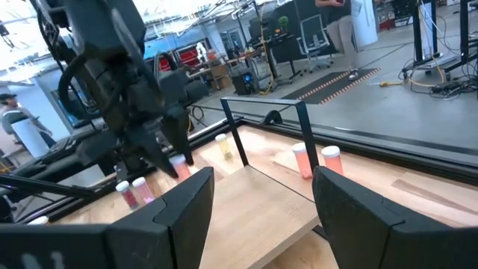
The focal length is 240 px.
**Question:** Does reaching the pink medicine bottle @ (x=178, y=160) mean moving the hand left or right?
**Answer:** It's left for the pink medicine bottle @ (x=178, y=160).

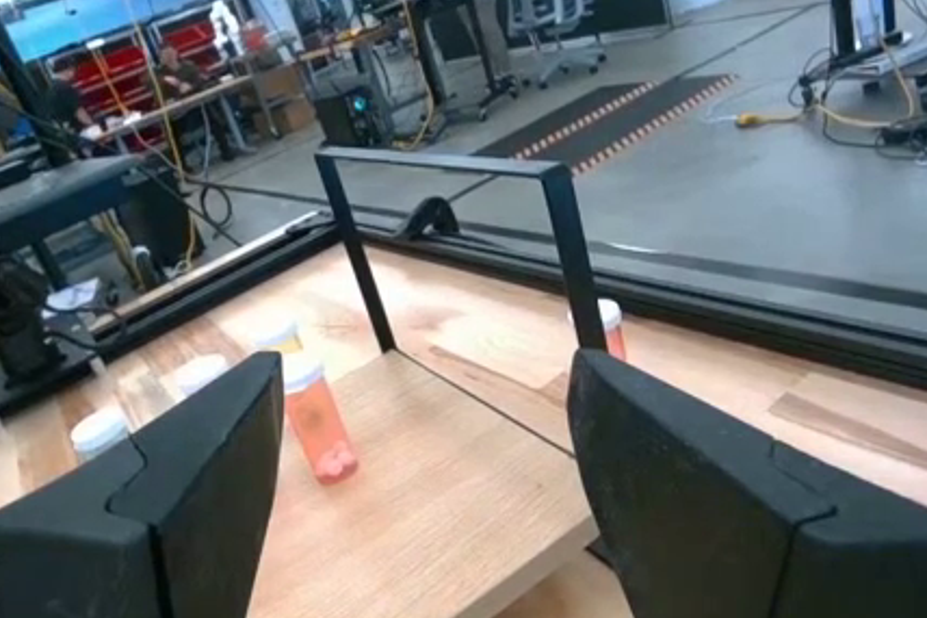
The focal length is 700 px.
**Question:** Does reaching the orange medicine bottle @ (x=308, y=402) mean moving the hand left or right?
**Answer:** It's left for the orange medicine bottle @ (x=308, y=402).

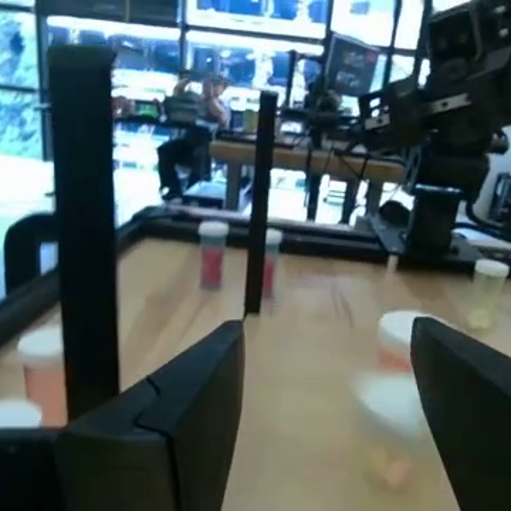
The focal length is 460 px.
**Question:** Does reaching the white round cap @ (x=213, y=229) mean moving the hand left or right?
**Answer:** It's left for the white round cap @ (x=213, y=229).

